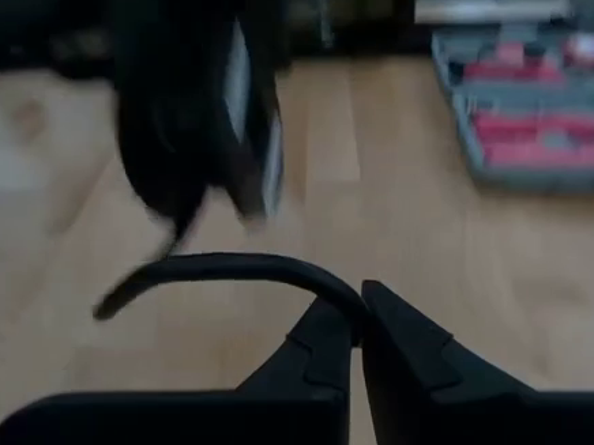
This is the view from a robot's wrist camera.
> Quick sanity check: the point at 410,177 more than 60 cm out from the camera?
no
